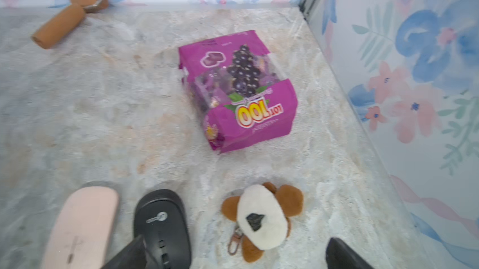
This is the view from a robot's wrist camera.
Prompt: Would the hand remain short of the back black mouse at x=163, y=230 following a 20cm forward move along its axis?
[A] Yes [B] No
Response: [B]

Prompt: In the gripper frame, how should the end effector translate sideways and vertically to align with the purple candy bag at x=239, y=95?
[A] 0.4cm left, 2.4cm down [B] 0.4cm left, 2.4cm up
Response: [B]

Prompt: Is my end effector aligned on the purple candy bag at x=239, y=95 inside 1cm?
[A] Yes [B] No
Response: [B]

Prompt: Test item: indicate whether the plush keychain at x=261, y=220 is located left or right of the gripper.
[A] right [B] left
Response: [A]

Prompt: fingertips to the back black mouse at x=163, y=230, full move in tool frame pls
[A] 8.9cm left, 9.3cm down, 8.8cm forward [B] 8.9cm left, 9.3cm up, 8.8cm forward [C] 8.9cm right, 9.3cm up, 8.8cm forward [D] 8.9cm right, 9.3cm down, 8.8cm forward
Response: [A]

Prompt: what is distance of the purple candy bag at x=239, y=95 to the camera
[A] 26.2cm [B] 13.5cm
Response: [A]

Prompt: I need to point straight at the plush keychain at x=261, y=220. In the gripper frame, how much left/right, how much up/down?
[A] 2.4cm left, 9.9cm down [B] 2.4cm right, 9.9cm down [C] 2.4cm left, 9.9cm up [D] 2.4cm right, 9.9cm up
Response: [B]

